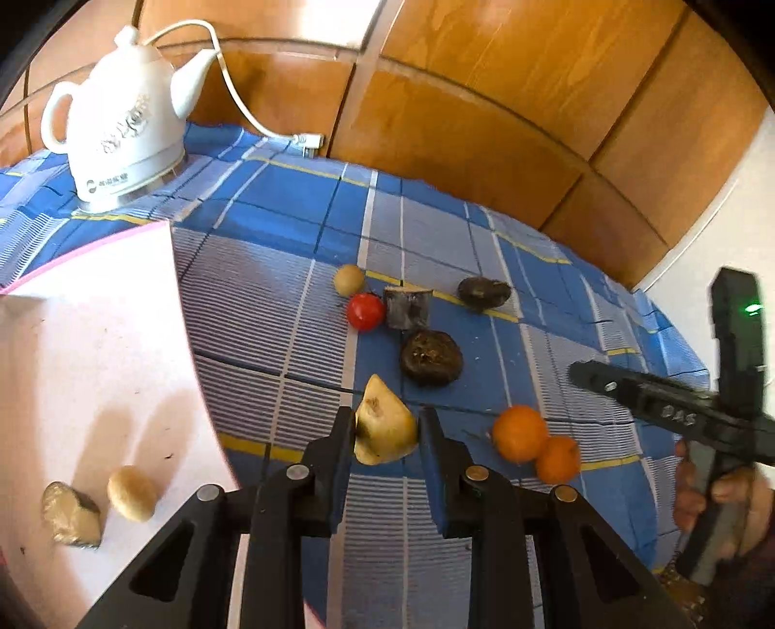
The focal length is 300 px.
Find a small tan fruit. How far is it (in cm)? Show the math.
Position in the image: (349, 279)
Edges: (333, 281), (364, 281)
Apparent size = 364 - 333 = 31 px
Physical size ≈ 2.3 cm
Distance = focal length · physical size / apparent size = 300 · 2.3 / 31 = 22.3 cm
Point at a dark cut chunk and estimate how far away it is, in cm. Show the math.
Position in the image: (407, 307)
Edges: (402, 331), (408, 286)
Apparent size = √((408 - 402)² + (331 - 286)²) = 45 px
Physical size ≈ 3.1 cm
Distance = focal length · physical size / apparent size = 300 · 3.1 / 45 = 20.7 cm
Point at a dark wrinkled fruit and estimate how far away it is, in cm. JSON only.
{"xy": [430, 358], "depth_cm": 19.3}
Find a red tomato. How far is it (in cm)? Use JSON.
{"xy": [366, 312], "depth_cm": 20.0}
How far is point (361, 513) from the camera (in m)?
0.14
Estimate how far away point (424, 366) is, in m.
0.19
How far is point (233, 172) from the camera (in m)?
0.27
